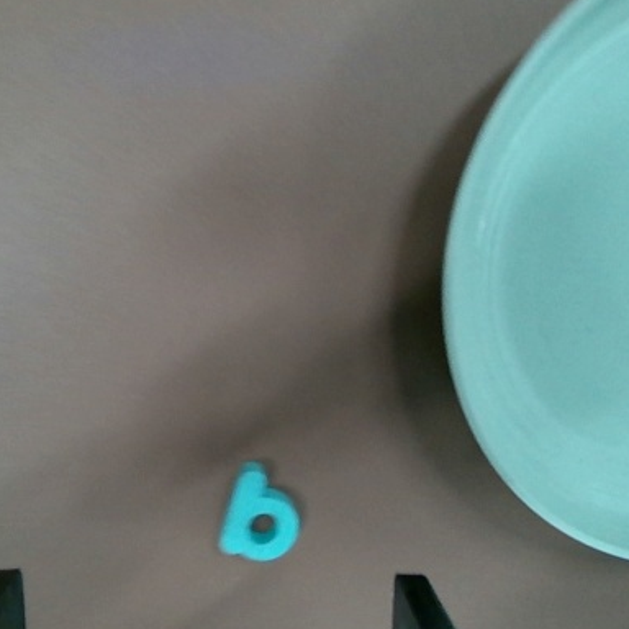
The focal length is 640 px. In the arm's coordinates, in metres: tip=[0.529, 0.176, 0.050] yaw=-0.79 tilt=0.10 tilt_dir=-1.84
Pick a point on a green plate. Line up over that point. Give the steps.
Green plate: pixel (621, 276)
Going straight down, the gripper lands at: (214, 495)
Error right in the image ≈ 0.136 m
Error up in the image ≈ 0.075 m
Image right, in the arm's axes = (cos(yaw), sin(yaw)) = (cos(-0.79), sin(-0.79)) = (0.704, -0.710)
Image up, in the arm's axes = (-sin(yaw), cos(yaw)) = (0.710, 0.704)
Move = error right * image right + error up * image up = 0.136 * (0.704, -0.710) + 0.075 * (0.710, 0.704) = (0.149, -0.044) m
New position = tip + move = (0.529, 0.176) + (0.149, -0.044) = (0.678, 0.132) m
Distance to move = sqrt(0.149^2 + (-0.044)^2) = 0.155 m
Lined up before the move (within 0.02 m)? 0.155 >= 0.02, so no
